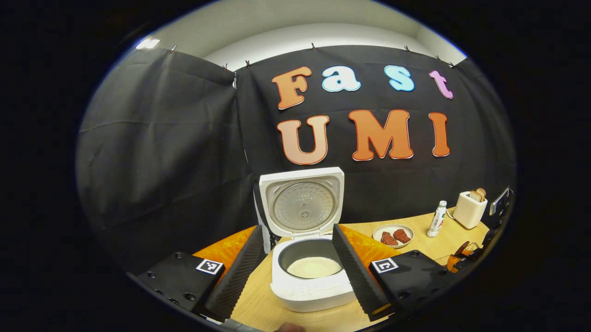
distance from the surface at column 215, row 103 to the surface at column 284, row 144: 544 mm
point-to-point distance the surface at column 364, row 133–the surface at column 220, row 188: 849 mm
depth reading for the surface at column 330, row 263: 399 mm
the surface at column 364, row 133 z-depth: 699 mm
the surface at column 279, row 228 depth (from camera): 444 mm
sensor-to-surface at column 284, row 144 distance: 895 mm
